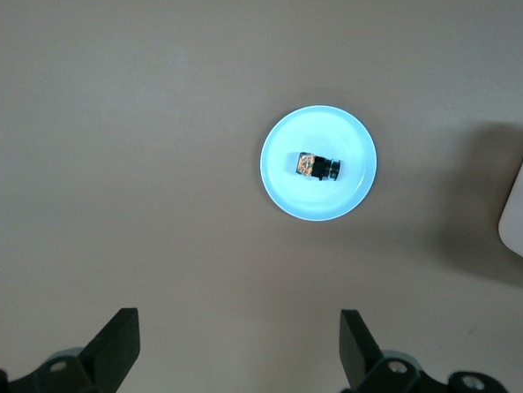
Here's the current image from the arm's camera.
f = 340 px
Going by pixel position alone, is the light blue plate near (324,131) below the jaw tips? No.
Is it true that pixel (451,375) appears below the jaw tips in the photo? Yes.
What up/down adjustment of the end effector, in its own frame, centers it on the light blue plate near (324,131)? Up: 5.4 inches.
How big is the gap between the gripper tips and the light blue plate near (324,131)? 17.3 inches.
